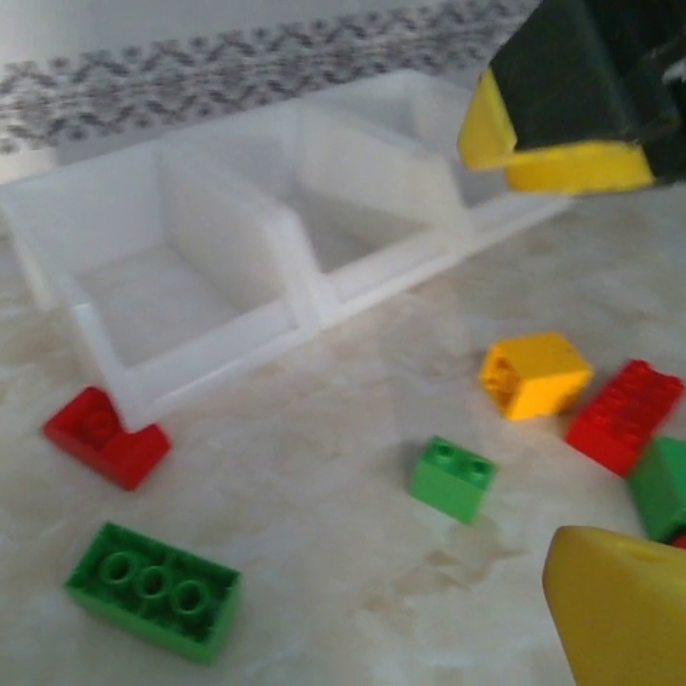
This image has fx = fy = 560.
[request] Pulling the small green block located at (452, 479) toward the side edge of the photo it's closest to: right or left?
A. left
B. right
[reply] B
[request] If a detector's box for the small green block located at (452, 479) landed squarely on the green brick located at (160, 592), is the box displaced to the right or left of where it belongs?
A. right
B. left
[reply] B
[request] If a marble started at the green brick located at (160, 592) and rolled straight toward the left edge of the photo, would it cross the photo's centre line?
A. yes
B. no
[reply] B
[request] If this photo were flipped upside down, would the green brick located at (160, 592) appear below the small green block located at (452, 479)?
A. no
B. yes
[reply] A
